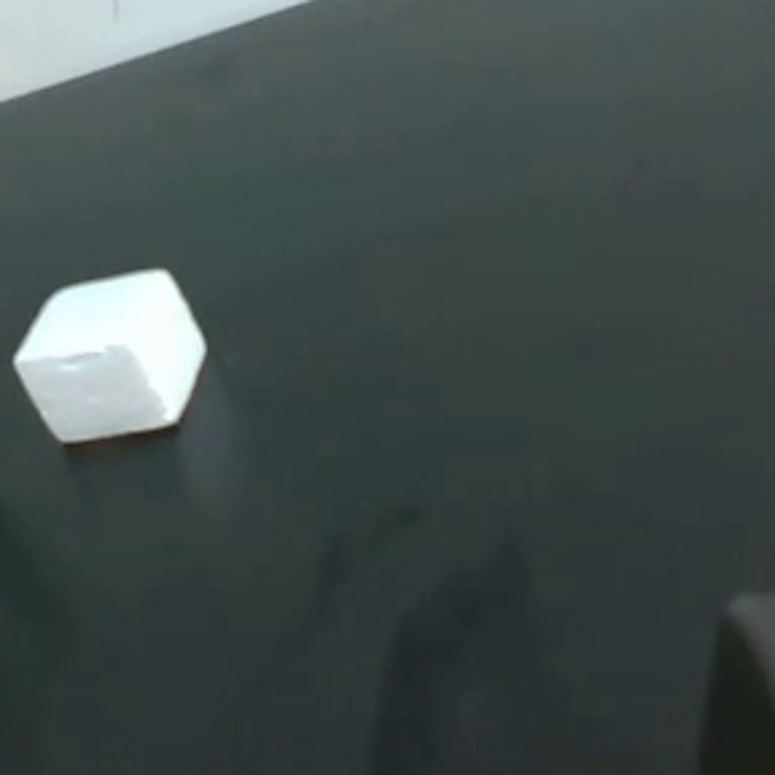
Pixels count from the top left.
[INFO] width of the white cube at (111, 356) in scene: 46 millimetres
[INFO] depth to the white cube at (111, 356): 379 millimetres
